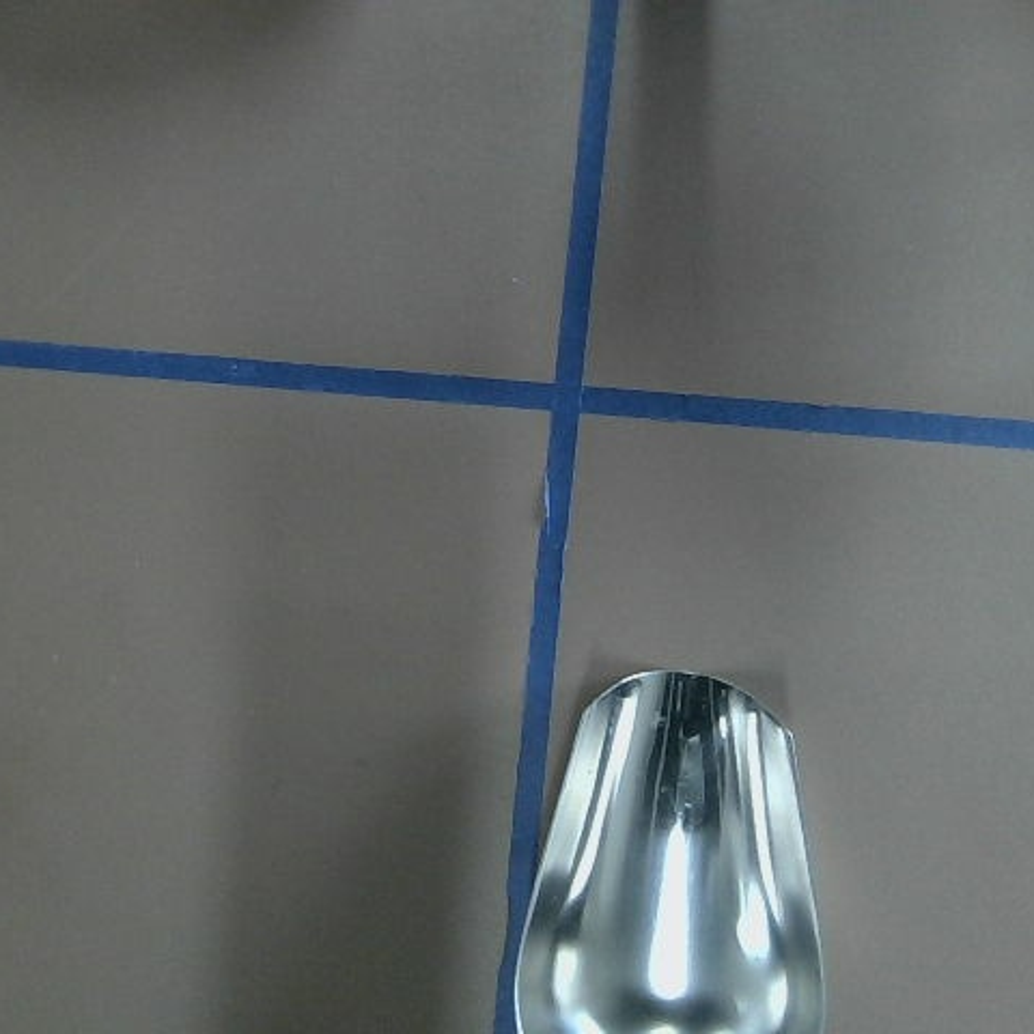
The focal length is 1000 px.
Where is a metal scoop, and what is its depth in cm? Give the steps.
Location: (671, 864)
Edges: (543, 851), (806, 851)
Apparent size = 806 - 543 = 263 px
Actual size ~ 8.9 cm
Distance = focal length * actual size / apparent size = 1000 * 8.9 / 263 = 33.8 cm
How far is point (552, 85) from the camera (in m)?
0.361
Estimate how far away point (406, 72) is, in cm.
36.5
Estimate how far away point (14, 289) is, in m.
0.374
